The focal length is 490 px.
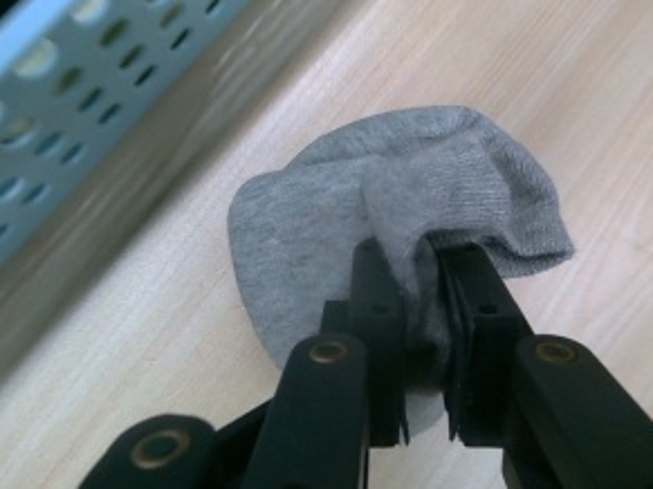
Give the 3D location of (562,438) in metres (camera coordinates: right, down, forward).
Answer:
(0.028, 0.023, 0.055)

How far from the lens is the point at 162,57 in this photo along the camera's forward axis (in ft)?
0.471

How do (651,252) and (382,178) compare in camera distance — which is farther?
(651,252)

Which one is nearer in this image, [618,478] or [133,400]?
[618,478]

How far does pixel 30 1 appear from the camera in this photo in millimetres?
85

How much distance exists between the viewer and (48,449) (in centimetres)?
16.6

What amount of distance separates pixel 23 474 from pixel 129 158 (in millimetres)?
108

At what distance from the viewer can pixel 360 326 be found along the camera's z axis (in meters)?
0.078

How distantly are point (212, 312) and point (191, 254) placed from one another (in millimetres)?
21

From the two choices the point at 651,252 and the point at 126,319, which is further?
the point at 651,252

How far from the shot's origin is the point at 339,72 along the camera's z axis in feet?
0.574

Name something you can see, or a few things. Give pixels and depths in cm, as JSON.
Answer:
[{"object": "wooden table", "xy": [636, 122], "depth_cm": 18.8}]

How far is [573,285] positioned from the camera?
0.608ft

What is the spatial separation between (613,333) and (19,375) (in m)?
0.216

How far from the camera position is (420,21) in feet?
0.583

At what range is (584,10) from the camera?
0.607ft

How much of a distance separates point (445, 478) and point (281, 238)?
0.390 feet

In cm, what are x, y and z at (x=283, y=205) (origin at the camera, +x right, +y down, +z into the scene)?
(-1.0, -1.0, 12.5)
